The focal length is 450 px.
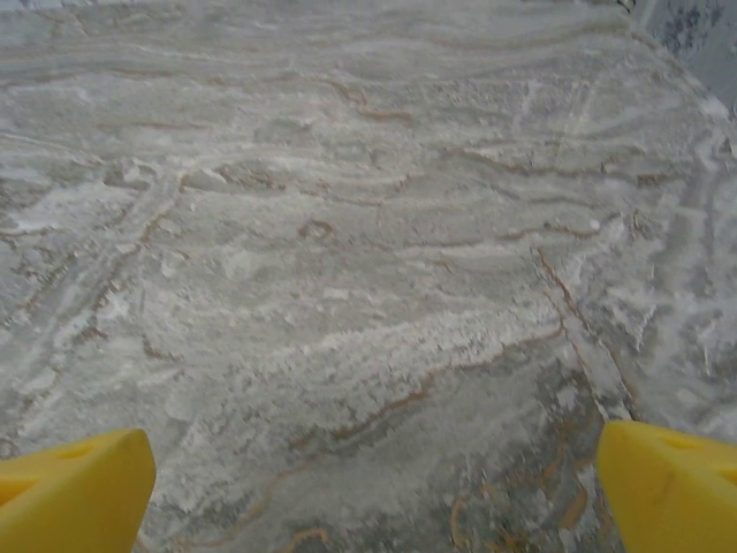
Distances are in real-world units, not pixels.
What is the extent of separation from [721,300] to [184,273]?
216mm

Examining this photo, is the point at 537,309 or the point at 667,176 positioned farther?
the point at 667,176

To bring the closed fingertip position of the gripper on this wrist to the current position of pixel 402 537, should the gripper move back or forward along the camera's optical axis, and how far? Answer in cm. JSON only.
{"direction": "forward", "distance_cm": 3.6}

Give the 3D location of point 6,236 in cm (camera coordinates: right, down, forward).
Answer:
(-16.6, -1.8, 20.3)

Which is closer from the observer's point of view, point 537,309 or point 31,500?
point 31,500

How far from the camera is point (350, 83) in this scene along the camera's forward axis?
0.894 ft

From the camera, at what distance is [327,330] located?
0.560ft

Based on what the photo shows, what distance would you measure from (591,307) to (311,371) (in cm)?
11.0

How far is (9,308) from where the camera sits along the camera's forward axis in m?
0.18

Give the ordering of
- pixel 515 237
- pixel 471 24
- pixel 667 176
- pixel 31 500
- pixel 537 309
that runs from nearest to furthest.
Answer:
pixel 31 500 < pixel 537 309 < pixel 515 237 < pixel 667 176 < pixel 471 24

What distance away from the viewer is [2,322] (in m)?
0.18

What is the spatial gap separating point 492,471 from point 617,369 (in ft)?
0.20

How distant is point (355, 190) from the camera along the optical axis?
0.708 feet

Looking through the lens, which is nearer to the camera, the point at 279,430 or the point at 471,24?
the point at 279,430

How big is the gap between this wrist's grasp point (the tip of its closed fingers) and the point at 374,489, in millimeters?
53

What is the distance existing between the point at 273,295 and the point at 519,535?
118 millimetres

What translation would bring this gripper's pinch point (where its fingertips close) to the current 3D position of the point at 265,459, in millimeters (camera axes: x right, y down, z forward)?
(-34, 23, 49)

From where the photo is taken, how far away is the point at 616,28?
308 millimetres

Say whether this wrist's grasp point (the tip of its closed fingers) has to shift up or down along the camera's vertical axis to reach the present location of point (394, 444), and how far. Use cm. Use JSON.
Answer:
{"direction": "down", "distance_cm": 1.8}

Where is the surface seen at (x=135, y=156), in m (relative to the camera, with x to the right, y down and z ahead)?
(-0.124, -0.064, 0.236)

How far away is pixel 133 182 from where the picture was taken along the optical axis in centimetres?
22.3

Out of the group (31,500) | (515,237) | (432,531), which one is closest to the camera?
(31,500)

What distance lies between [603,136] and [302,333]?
190mm

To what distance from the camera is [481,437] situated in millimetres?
145

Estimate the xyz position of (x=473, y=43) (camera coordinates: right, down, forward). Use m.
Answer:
(0.070, -0.157, 0.299)

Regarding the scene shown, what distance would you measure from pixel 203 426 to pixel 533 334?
0.12 meters

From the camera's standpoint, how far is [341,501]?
0.14m
